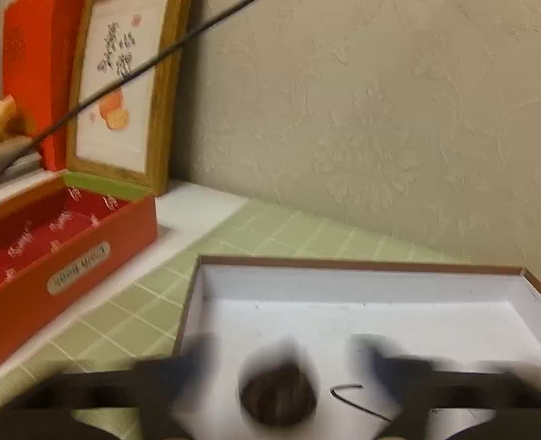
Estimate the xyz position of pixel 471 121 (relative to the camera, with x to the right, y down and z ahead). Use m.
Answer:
(0.227, -0.118, 0.365)

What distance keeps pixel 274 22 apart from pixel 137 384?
460 mm

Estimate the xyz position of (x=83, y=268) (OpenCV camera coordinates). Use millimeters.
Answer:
(-165, 40, 293)

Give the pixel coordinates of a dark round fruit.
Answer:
(278, 394)

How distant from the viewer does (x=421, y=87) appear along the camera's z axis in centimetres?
37.9

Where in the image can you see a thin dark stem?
[357,406]

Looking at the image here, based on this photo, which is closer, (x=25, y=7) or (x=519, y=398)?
(x=519, y=398)

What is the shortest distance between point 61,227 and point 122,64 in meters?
0.261

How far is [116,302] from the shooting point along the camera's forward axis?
29.5 cm

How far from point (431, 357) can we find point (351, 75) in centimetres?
32.5

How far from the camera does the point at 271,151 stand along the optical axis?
49.8 centimetres

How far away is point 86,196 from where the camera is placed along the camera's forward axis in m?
0.421

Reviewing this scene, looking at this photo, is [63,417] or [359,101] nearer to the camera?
[63,417]

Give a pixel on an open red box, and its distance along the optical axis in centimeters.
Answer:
[48, 281], 25.3 centimeters

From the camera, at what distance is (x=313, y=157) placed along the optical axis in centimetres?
47.4

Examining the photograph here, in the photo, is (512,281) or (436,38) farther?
(436,38)

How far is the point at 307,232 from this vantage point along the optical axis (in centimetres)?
42.0

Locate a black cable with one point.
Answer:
(243, 3)

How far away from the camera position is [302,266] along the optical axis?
0.979ft

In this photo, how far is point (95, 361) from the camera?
231 mm

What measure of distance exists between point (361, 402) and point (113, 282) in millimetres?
243
